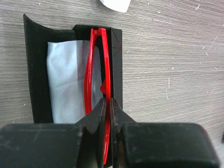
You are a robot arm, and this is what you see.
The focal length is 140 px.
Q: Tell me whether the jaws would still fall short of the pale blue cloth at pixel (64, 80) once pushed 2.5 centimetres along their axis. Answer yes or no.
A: no
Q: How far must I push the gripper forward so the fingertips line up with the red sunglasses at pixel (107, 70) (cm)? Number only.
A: 0.8
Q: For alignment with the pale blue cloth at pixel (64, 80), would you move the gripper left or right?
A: left
